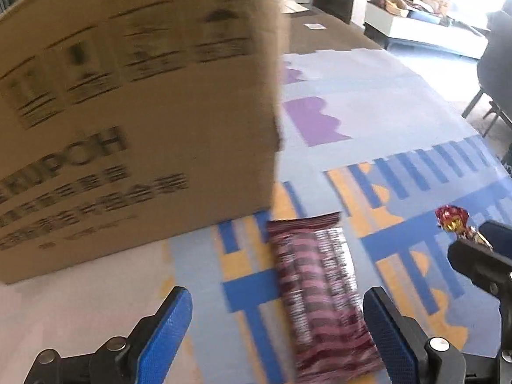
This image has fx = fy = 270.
Of the large brown cardboard box and the maroon striped snack bar, which lies nearer to the camera?
large brown cardboard box
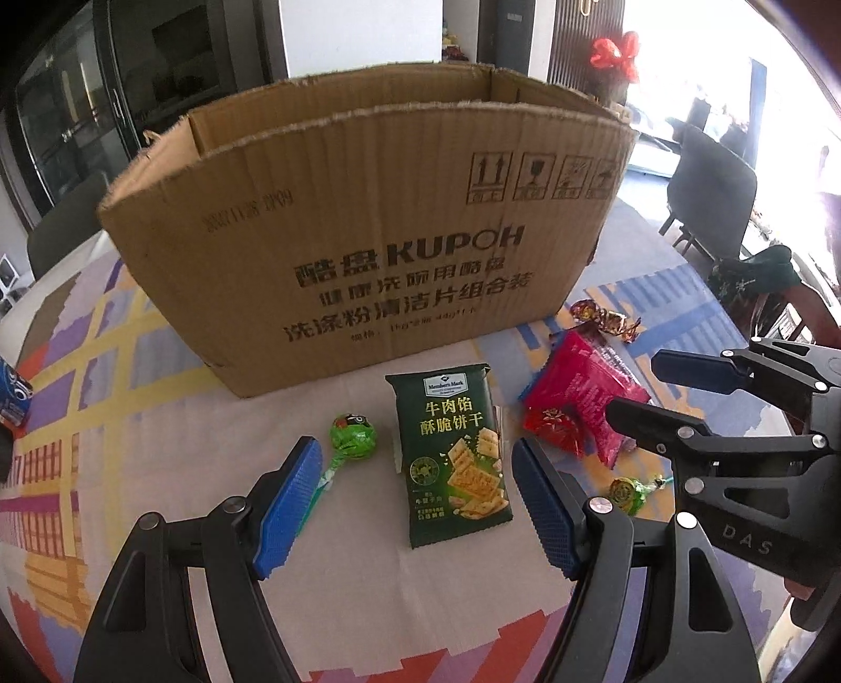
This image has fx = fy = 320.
Of the cardboard box and the green cracker packet, which lies nearer to the camera?
cardboard box
